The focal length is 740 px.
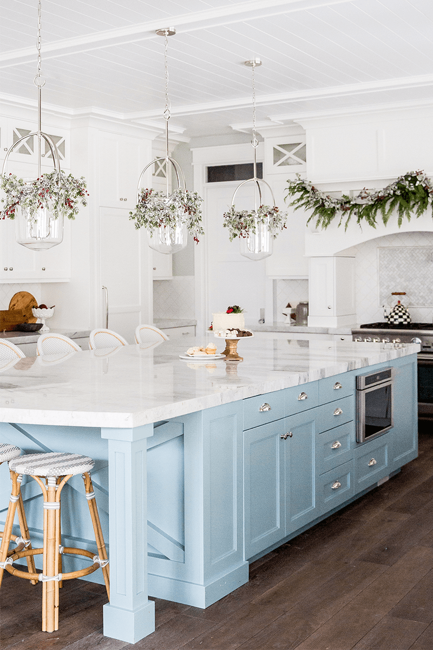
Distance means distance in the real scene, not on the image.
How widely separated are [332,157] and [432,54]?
168 cm

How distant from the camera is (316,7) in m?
3.92

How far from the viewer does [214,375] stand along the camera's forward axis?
3.51m

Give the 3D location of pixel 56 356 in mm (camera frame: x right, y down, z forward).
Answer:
(-942, 183, 4328)

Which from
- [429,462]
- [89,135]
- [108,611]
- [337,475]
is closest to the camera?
[108,611]

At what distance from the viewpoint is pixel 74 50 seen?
15.1 feet

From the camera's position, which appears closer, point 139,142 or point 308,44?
point 308,44

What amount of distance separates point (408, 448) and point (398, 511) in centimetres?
96

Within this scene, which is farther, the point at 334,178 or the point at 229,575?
the point at 334,178

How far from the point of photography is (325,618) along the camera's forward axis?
2.79 meters

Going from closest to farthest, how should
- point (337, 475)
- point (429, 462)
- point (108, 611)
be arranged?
point (108, 611) < point (337, 475) < point (429, 462)

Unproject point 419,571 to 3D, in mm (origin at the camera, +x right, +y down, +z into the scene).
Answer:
(903, 1096, 3268)

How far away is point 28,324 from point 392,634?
4.42m

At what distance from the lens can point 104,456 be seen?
9.74ft

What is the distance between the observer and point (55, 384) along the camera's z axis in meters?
3.21

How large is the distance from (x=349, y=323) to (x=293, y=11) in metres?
3.44

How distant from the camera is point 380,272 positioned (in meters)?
6.89

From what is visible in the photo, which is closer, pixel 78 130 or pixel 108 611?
pixel 108 611

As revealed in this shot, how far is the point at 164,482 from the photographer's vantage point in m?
2.94

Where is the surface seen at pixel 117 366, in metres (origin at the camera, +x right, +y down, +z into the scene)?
(-0.52, 0.22, 3.83)

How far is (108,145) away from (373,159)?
2365 mm

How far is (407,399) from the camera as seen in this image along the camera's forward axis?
500 centimetres

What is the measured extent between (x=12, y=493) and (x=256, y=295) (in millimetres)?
5018
